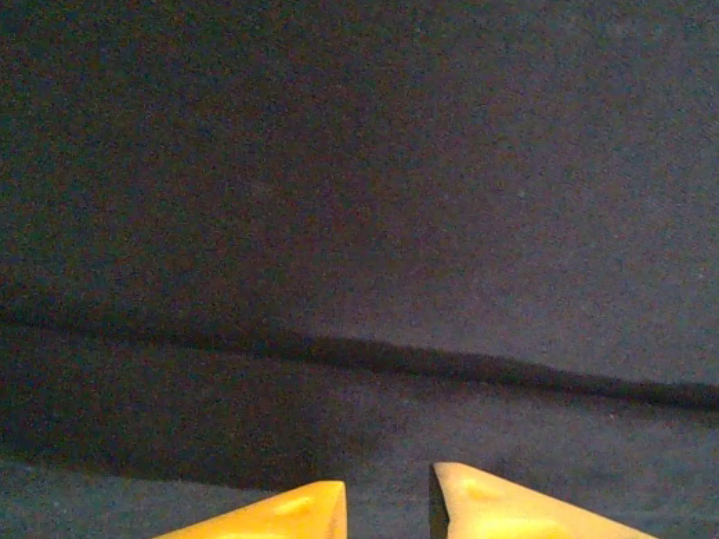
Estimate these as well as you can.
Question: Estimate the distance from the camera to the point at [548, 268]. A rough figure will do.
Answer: 12 cm

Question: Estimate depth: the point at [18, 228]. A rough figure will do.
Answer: 9 cm

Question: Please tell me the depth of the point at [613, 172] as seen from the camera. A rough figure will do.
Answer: 11 cm

